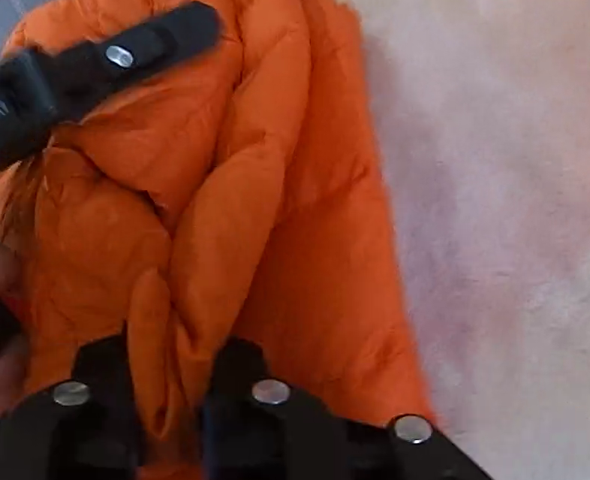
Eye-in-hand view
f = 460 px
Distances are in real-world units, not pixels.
* **straight-line distance point (85, 97) to point (523, 113):** 166 mm
* **point (426, 240)–point (445, 406) distance:** 67 mm
* **range to point (419, 229):** 191 mm
* **camera-to-point (539, 107) distance:** 167 mm
* **shallower of point (426, 240) and point (23, 412):** Point (23, 412)
* **point (523, 113) observed depth:** 172 mm
